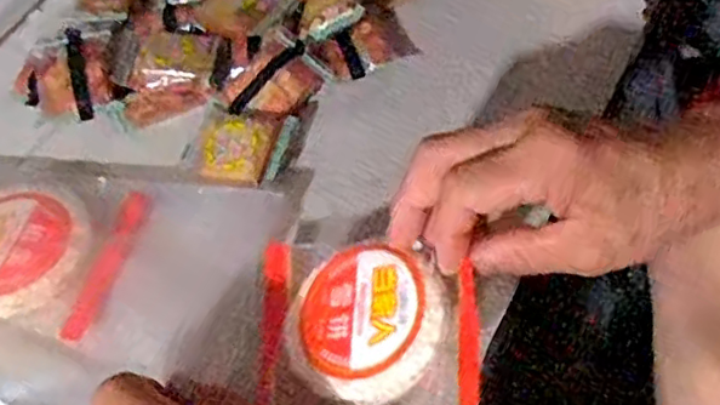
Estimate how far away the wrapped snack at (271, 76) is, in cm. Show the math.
Edge pixels: (300, 38), (235, 114)
Actual size ≈ 5.9 cm
Apparent size = √((300 - 235)² + (114 - 38)²) = 100 px
Focal length ≈ 740 px
Distance from the camera = focal length · actual size / apparent size = 740 · 5.9 / 100 = 43.7 cm
